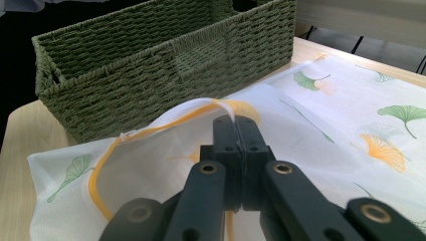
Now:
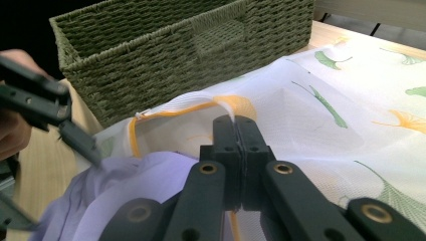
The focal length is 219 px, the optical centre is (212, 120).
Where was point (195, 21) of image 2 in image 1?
[175, 43]
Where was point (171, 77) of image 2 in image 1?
[153, 98]
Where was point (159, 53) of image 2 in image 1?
[139, 75]
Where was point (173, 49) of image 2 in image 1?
[154, 71]
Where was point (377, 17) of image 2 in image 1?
[360, 30]
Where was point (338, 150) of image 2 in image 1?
[317, 170]
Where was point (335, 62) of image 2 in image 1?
[314, 81]
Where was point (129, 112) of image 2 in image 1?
[109, 134]
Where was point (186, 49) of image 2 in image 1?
[167, 70]
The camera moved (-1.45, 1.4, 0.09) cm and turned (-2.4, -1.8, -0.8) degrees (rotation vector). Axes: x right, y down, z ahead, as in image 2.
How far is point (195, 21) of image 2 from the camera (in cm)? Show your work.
Same point in image 1: (175, 43)
Lens distortion: small
Corrected for the turn = (175, 43) rotated by (2.4, 1.8, 0.8) degrees = (183, 32)
Disparity in x = 183 − 195 = -12 px
Pixels from centre = 183 − 212 = -29 px
Depth = (focal length × move right − pixels from centre × move ahead) / disparity = (219 × (-1.45) − (-29) × 0.09) / (-12) = (-317.55 − (-2.61)) / (-12) = -314.94 / (-12) = 26.2 cm
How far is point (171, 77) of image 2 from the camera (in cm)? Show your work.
Same point in image 1: (153, 98)
Lens distortion: small
Corrected for the turn = (153, 98) rotated by (2.4, 1.8, 0.8) degrees = (160, 88)
Disparity in x = 160 − 171 = -11 px
Pixels from centre = 160 − 212 = -52 px
Depth = (focal length × move right − pixels from centre × move ahead) / disparity = (219 × (-1.45) − (-52) × 0.09) / (-11) = (-317.55 − (-4.68)) / (-11) = -312.87 / (-11) = 28.4 cm
